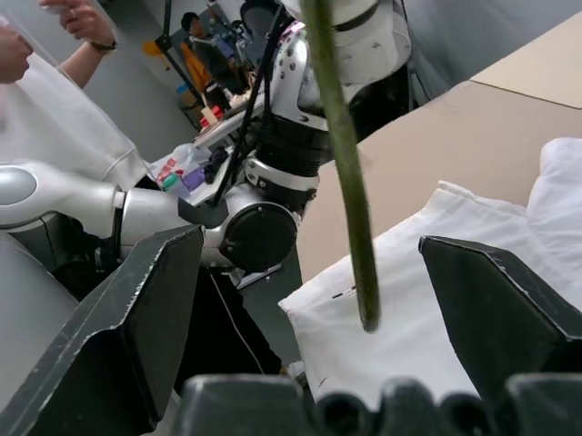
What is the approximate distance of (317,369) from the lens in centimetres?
32.2

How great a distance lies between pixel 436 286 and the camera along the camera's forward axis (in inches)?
3.77

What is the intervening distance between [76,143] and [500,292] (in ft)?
2.892

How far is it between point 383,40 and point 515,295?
0.197 meters

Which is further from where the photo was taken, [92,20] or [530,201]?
[92,20]

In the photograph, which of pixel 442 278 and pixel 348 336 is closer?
pixel 442 278

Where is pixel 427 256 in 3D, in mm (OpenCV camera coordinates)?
(40, 12, 99)

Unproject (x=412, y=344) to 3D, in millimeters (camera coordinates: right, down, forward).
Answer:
(104, 108, 293)

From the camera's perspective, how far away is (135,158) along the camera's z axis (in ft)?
2.893

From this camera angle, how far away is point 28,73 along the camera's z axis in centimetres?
77.4

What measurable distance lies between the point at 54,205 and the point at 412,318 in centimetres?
30.5

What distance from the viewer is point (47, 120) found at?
2.475 ft

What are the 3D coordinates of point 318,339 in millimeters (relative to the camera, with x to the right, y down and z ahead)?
(32, 123, 350)

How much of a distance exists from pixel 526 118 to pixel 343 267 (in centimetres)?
30.6

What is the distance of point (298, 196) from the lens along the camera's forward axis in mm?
308

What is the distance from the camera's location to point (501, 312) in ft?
0.227

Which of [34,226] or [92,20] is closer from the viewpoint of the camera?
[34,226]

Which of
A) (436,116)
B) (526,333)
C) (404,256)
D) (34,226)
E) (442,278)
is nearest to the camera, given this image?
(526,333)

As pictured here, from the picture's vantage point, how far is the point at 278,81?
27.2cm

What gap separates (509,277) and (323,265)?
382 millimetres

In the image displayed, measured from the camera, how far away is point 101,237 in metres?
0.286

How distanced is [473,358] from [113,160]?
881 millimetres

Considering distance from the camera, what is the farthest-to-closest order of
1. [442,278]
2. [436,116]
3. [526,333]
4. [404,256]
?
[436,116] > [404,256] > [442,278] > [526,333]
